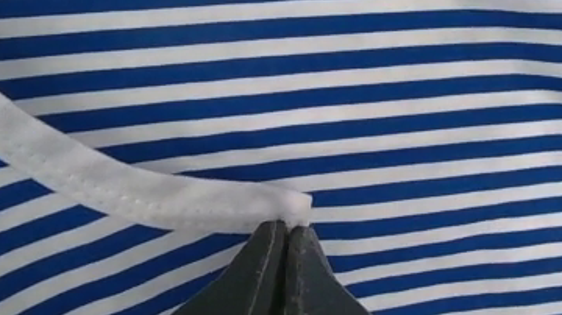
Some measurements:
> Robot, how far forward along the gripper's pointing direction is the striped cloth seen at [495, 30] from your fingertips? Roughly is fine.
Approx. 5 centimeters
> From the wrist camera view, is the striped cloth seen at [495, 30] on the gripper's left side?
No
